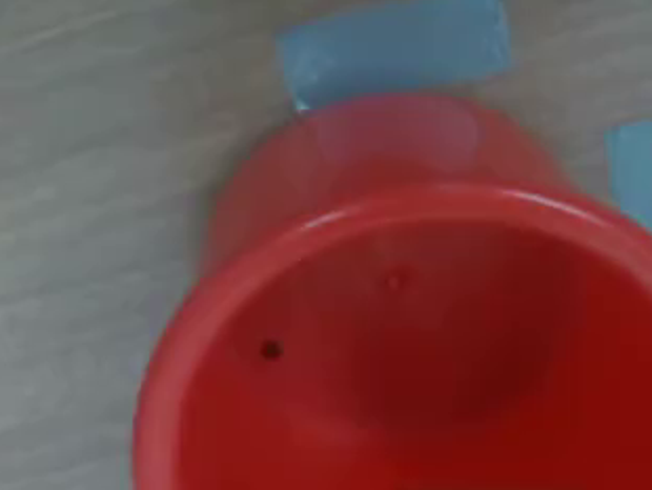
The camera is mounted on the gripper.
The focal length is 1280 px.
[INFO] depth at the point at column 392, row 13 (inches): 10
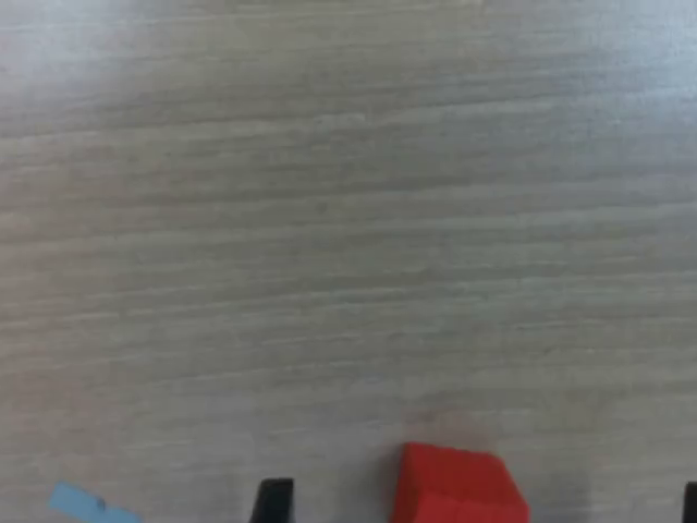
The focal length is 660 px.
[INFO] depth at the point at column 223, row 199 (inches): 6
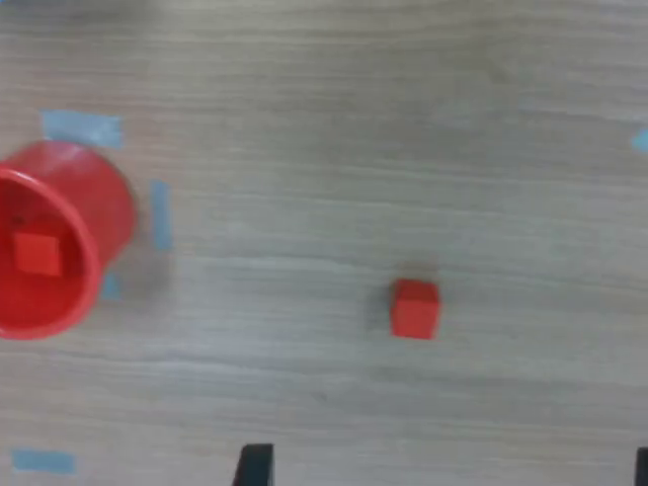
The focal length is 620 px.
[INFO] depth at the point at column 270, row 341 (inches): 16
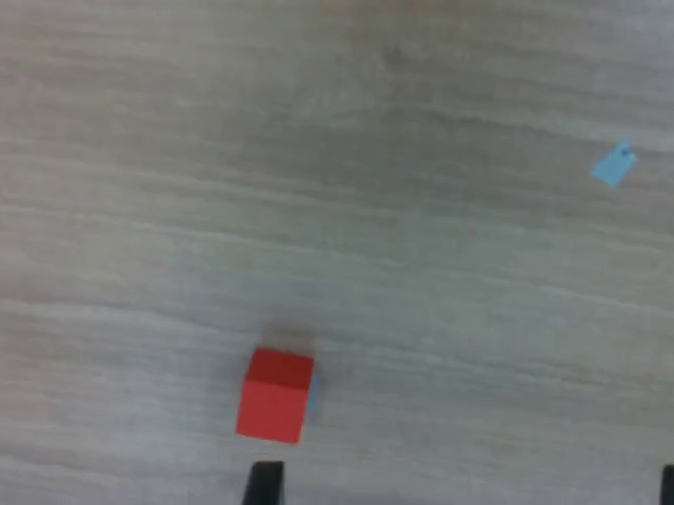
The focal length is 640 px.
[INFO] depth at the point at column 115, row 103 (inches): 9
